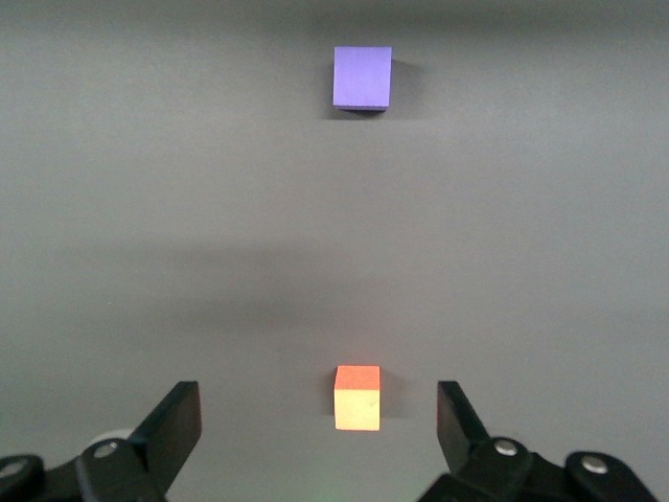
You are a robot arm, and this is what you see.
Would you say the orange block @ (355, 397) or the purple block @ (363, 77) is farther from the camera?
The orange block.

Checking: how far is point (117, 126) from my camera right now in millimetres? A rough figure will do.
529 mm.

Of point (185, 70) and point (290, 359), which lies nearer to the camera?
Point (185, 70).

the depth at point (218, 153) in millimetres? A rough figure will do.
526 mm.

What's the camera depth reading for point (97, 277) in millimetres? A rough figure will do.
588 mm.

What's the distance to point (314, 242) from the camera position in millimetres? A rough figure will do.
546 mm.

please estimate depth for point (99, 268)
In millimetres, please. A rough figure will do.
585 mm.

